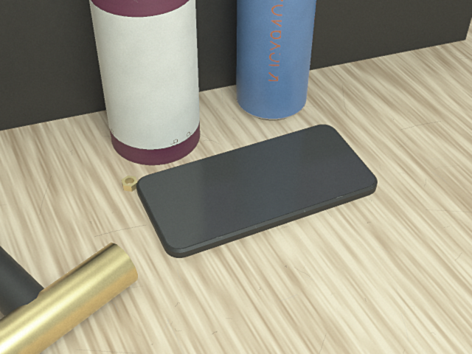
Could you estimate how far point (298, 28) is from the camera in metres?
0.46

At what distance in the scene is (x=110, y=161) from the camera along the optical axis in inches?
18.84

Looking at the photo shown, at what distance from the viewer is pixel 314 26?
0.53 m

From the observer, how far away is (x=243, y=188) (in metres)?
0.45

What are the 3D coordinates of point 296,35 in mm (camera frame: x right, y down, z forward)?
(40, -94, 460)

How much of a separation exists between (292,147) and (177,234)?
10.9 cm

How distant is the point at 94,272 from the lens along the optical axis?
376mm

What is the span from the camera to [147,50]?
1.348ft

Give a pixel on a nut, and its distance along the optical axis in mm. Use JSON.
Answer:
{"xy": [128, 181], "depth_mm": 461}

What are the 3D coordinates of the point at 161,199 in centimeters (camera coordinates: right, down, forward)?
(-4.7, 1.4, 44.1)

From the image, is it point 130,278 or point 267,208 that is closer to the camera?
point 130,278

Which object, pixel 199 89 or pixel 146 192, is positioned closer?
pixel 146 192

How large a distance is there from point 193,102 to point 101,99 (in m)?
0.09

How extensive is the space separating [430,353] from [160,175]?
7.87 inches

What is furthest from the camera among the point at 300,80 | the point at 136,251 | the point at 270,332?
the point at 300,80

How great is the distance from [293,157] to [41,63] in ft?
0.60

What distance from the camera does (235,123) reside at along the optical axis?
0.51 metres

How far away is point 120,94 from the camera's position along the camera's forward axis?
438mm
